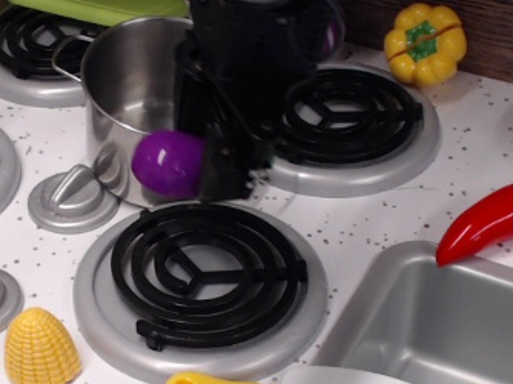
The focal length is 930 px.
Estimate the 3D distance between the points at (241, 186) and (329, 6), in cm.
9.4
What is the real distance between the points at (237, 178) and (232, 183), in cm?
0.3
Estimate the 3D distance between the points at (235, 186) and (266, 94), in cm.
5.5
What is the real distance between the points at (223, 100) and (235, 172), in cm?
3.4
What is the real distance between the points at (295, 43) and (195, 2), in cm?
6.5
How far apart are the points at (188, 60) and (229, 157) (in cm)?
5.8
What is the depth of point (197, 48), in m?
0.439
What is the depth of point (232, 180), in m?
0.440
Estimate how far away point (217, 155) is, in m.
0.413
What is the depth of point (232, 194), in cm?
44.8
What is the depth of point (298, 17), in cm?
38.9
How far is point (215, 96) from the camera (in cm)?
43.1
